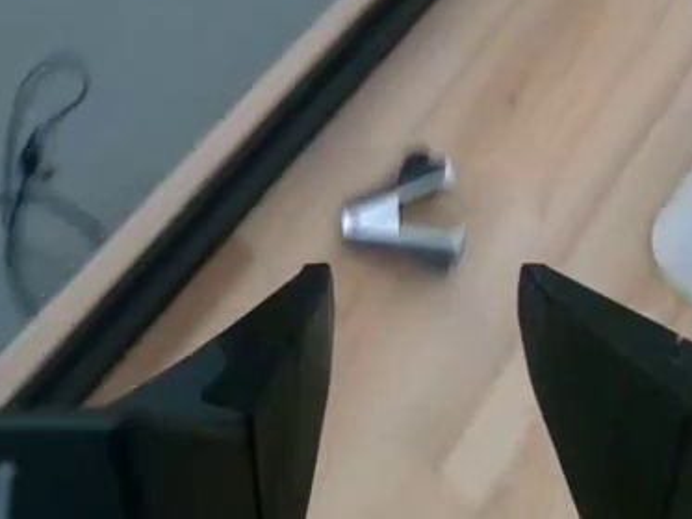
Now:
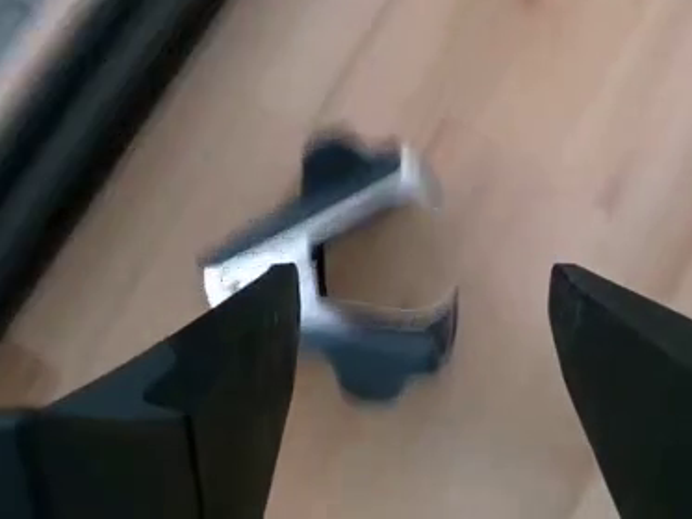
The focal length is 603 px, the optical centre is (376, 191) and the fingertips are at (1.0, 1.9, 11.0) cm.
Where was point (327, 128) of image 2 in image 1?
[413, 145]
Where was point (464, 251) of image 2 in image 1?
[470, 218]
